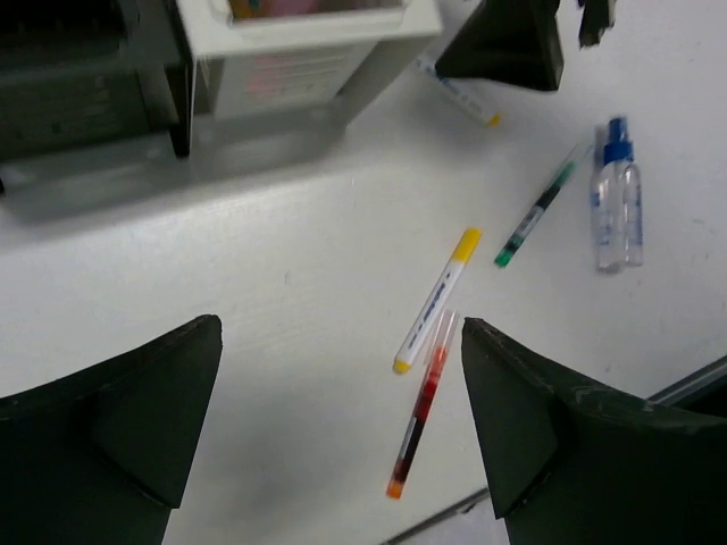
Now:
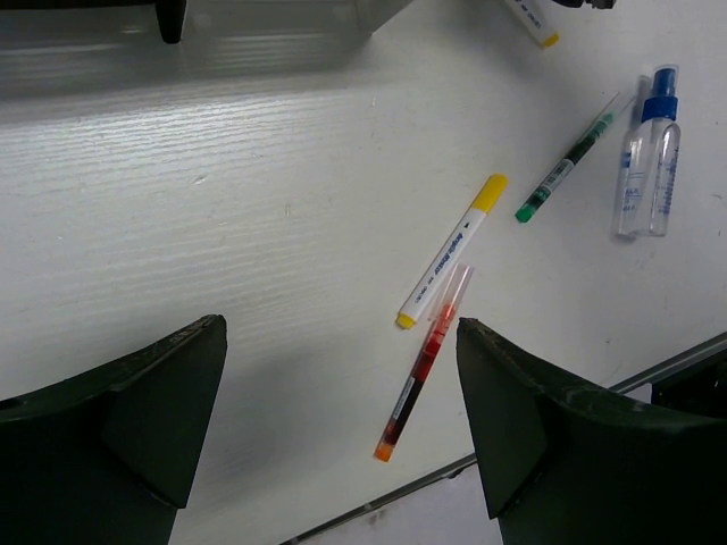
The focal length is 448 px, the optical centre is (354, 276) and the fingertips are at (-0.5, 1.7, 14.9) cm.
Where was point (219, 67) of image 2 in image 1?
[222, 170]
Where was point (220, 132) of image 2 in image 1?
[226, 221]
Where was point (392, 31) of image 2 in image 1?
[362, 123]
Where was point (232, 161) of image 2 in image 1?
[237, 244]
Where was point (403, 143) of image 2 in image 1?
[382, 212]
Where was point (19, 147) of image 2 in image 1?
[71, 251]
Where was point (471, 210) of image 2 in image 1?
[451, 261]
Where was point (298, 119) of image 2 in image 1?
[289, 204]
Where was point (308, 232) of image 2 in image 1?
[306, 296]
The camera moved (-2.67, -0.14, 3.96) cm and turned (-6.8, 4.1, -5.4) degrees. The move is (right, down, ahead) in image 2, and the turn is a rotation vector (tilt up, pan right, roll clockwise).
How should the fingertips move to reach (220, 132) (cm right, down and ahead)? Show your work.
Match in image 1: (226, 221)
Lens distortion: small
Without the rotation = (226, 221) rotated by (6.8, -4.1, 5.4) degrees = (196, 150)
Disparity in x = 196 - 220 = -24 px
Pixels from centre = 196 - 354 = -158 px
Depth = (focal length * move right - pixels from centre * move ahead) / disparity = (448 * (-2.67) - (-158) * 3.96) / (-24) = (-1196.16 - (-625.68)) / (-24) = -570.48 / (-24) = 23.8 cm
Right of the camera = (x - centre x) * depth / focal length = (220 - 354) * 23.8 / 448 = -7.1 cm
Down from the camera = (y - centre y) * depth / focal length = (132 - 276) * 23.8 / 448 = -7.7 cm
From the fingertips = (right, down, depth) - fingertips = (-7.1, -7.7, 23.8) - (-0.5, 1.7, 14.9) = (-6.6, -9.4, 8.9) cm
Is that point where the fingertips would close? no
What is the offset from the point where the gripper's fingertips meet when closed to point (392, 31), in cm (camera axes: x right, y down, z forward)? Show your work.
Match in image 1: (362, 123)
Lens distortion: small
Without the rotation = (362, 123) rotated by (6.8, -4.1, 5.4) degrees = (347, 61)
Disparity in x = 347 - 392 = -45 px
Pixels from centre = 347 - 354 = -7 px
Depth = (focal length * move right - pixels from centre * move ahead) / disparity = (448 * (-2.67) - (-7) * 3.96) / (-45) = (-1196.16 - (-27.72)) / (-45) = -1168.44 / (-45) = 26.0 cm
Right of the camera ≈ 2.2 cm
Down from the camera ≈ -14.4 cm
From the fingertips = (right, down, depth) - fingertips = (2.2, -14.4, 26.0) - (-0.5, 1.7, 14.9) = (2.7, -16.1, 11.1) cm
Is that point where the fingertips would close? no
